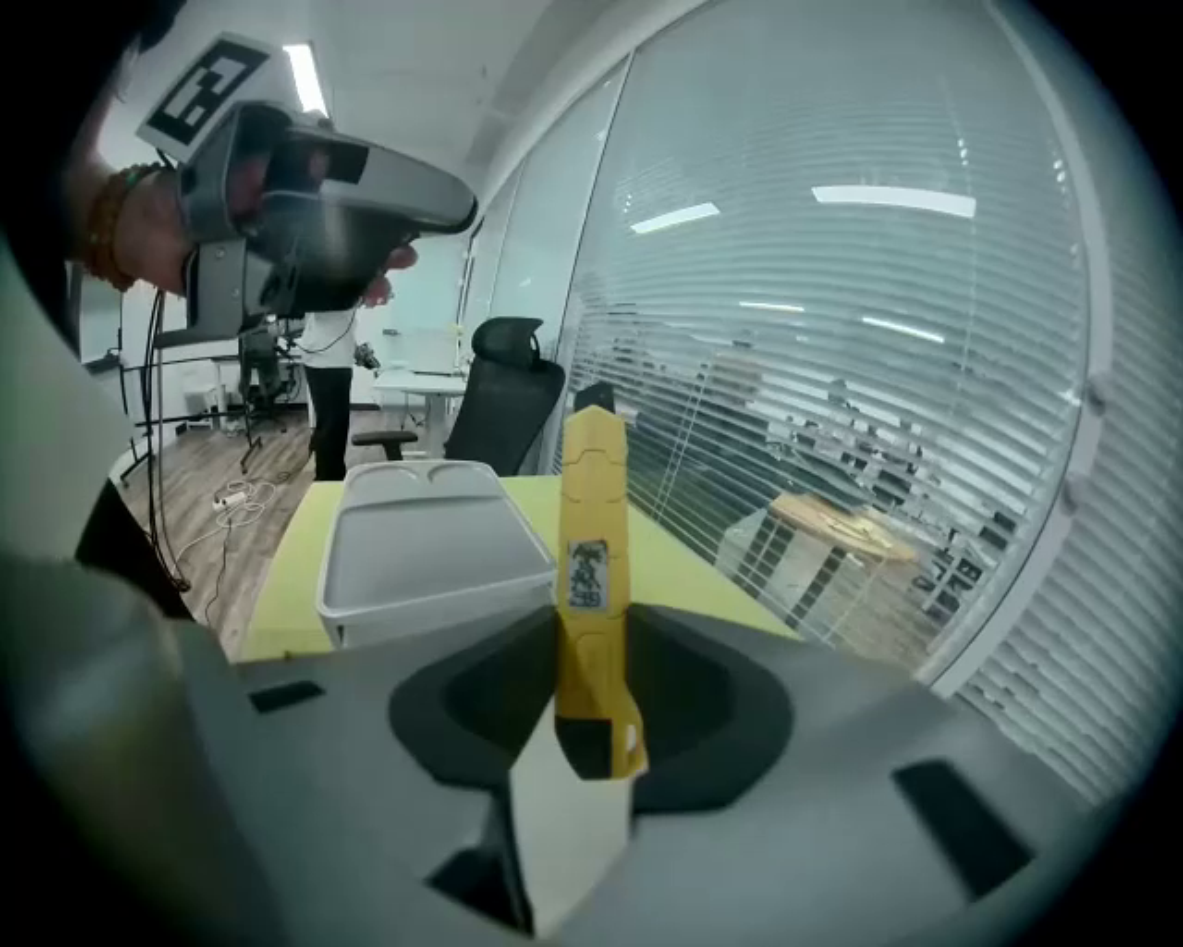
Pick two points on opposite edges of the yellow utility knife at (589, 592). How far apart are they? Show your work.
Actual span: about 2.9 cm
Endpoints: (557, 595), (629, 590)
Span in the image = sqrt((629 - 557)^2 + (595 - 590)^2) = 72 px
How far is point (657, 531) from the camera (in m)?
0.50
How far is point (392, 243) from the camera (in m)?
0.11
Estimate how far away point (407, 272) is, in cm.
234.9
